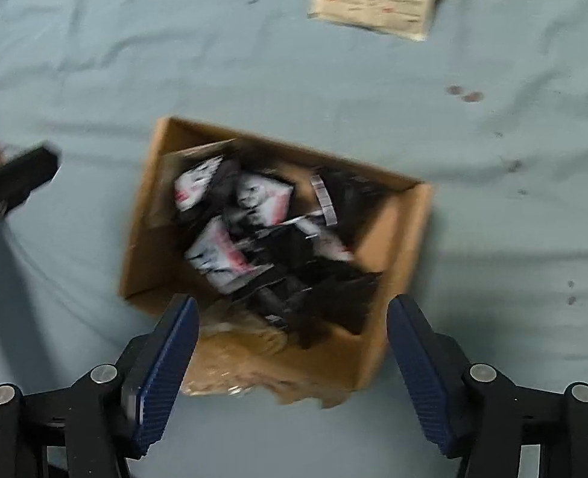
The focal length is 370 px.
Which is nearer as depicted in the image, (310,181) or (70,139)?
(310,181)

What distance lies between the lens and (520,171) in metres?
0.21

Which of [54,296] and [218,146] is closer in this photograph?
[218,146]

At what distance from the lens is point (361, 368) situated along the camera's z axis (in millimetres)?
211

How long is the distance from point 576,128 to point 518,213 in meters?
0.07

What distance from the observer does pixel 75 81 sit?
322 mm

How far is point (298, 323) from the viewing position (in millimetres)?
229

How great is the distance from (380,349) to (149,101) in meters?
0.26

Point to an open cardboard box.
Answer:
(399, 244)

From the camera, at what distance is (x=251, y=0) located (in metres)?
0.27

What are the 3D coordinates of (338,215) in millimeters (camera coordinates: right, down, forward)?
(27, -15, 235)

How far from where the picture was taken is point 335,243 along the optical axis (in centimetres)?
22.7

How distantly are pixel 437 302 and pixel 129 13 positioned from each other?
0.38m

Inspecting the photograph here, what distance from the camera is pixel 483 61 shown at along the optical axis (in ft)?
0.70

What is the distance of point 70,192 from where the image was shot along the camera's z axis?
0.32 metres

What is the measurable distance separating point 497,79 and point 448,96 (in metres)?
0.04

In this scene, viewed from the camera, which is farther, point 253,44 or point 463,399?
point 253,44

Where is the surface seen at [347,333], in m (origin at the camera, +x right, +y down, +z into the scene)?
(0.037, 0.065, 0.254)
